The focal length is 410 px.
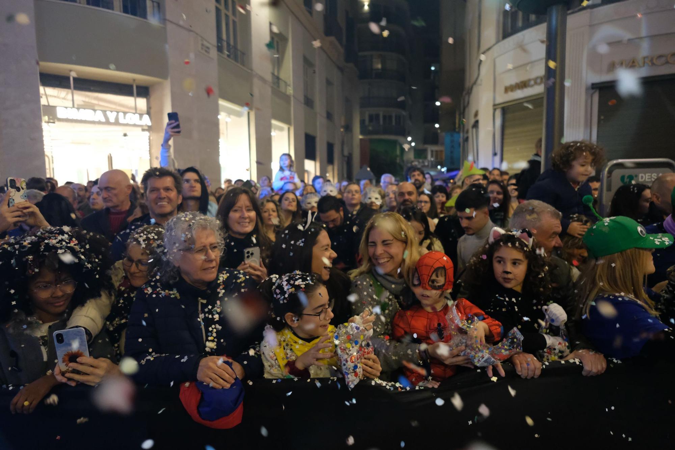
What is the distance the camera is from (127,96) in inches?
414

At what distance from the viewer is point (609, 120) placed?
1041 centimetres

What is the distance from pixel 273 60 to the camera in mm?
19562

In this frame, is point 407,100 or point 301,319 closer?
point 301,319

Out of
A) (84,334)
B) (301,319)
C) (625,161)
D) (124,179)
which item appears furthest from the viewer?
(625,161)

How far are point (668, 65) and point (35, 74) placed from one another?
13835mm

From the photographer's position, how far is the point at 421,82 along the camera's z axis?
5350 cm

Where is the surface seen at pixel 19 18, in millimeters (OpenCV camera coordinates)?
(-6347, -4119, 8289)

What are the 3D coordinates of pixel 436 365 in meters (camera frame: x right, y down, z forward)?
(0.52, 0.73, 2.15)

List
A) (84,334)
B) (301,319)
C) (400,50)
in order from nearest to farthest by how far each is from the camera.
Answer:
(84,334) → (301,319) → (400,50)

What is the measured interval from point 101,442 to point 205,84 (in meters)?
12.0

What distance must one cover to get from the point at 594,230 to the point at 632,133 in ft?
33.3

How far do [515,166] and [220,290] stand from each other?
13.0 metres

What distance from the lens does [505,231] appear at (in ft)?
9.48

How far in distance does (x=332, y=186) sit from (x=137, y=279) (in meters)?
5.88

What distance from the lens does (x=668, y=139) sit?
992 centimetres

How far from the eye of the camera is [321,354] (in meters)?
1.84

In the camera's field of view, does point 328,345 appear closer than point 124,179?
Yes

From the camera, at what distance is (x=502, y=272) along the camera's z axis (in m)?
2.34

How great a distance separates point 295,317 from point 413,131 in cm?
5203

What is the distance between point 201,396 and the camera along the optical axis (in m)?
1.78

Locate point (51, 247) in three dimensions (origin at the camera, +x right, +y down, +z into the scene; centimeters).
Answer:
(-145, 12, 211)

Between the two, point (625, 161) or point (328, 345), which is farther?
point (625, 161)
